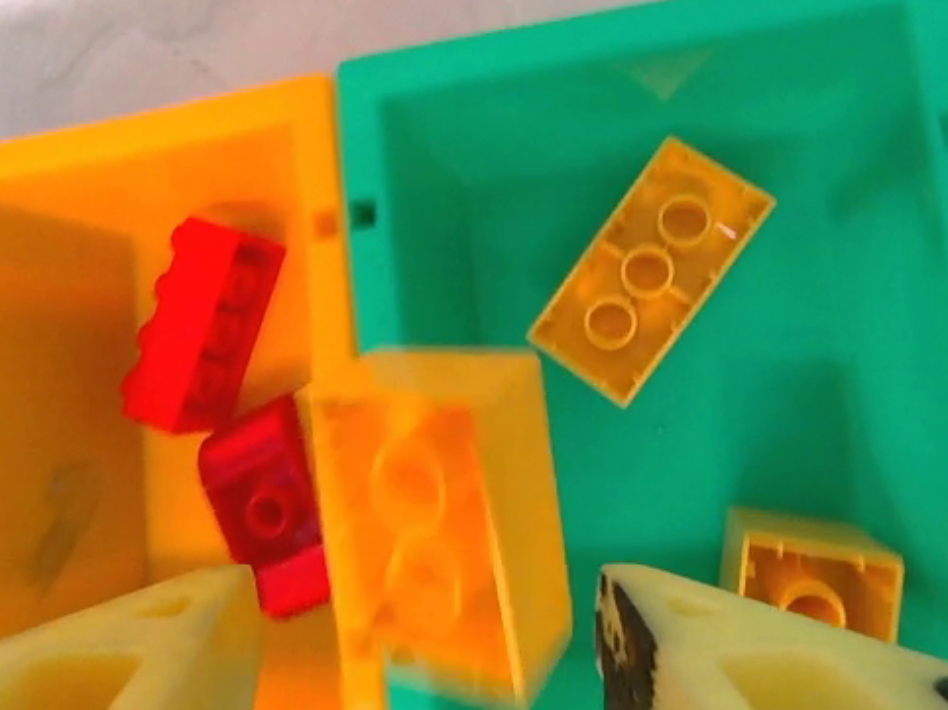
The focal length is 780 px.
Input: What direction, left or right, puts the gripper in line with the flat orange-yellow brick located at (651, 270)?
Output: Right.
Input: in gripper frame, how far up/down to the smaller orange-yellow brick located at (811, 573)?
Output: The TCP, moving up or down in gripper coordinates to center on the smaller orange-yellow brick located at (811, 573), needs to go 5.4cm down.
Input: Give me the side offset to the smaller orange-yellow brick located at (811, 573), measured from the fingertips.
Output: 8.6cm right to line up with the smaller orange-yellow brick located at (811, 573).
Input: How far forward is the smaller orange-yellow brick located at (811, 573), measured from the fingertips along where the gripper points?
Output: That'd be 6.0cm.
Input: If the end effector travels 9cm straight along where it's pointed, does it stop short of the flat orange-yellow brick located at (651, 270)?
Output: Yes
